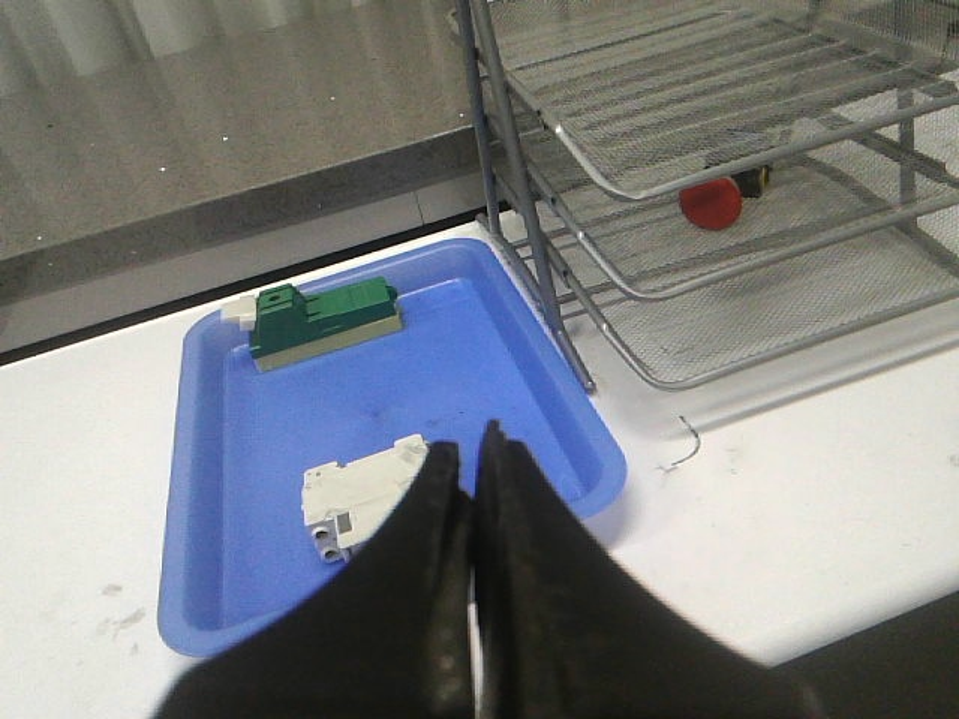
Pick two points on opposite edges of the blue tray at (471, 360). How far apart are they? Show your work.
Real span: about 25.8 cm
Opposite edges: (169, 499), (560, 355)
Span in pixels = sqrt((560 - 169)^2 + (499 - 355)^2) = 417 px
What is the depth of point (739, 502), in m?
0.403
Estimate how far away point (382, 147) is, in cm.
66.8
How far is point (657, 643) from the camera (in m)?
0.066
